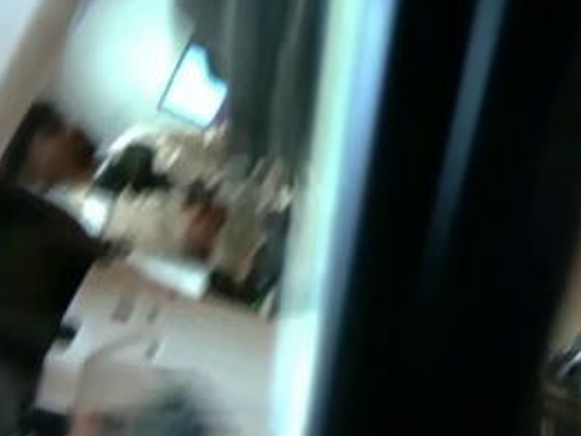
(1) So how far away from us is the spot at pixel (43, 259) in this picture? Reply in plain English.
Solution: From the viewpoint of this photo, the spot at pixel (43, 259) is 352 millimeters away.
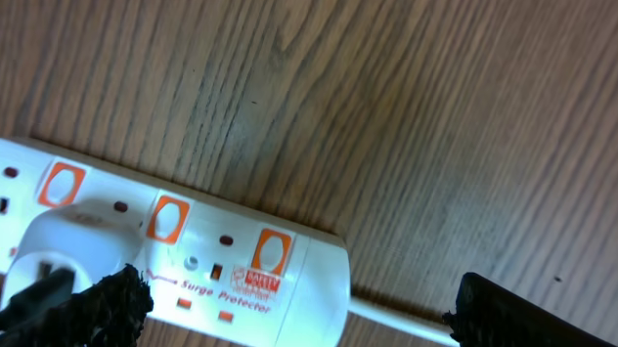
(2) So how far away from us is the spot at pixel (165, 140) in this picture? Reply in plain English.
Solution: From the viewpoint of this photo, the spot at pixel (165, 140) is 174 millimeters away.
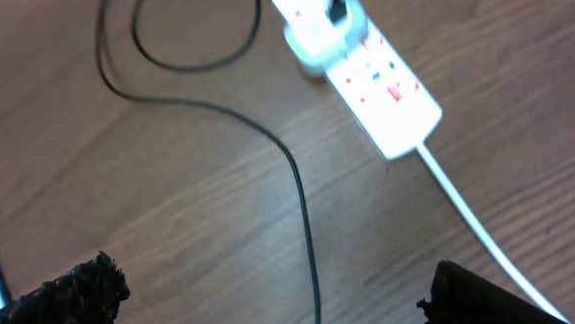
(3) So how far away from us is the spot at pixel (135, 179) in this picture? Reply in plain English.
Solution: From the viewpoint of this photo, the spot at pixel (135, 179) is 349 millimeters away.
